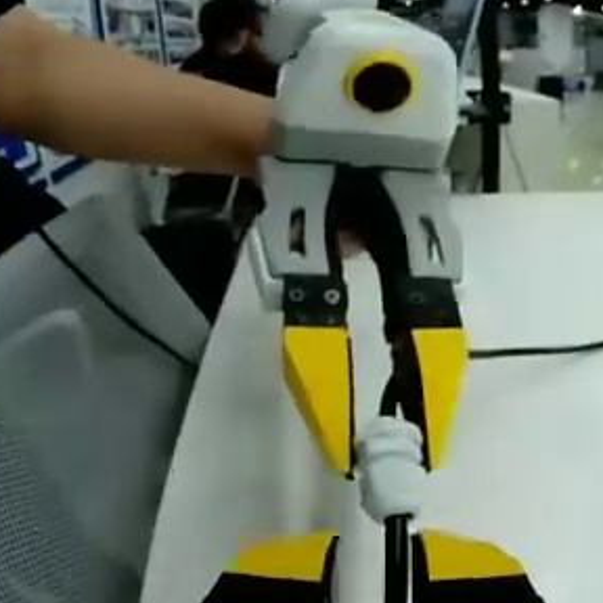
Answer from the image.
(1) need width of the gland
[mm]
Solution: About 20 mm.
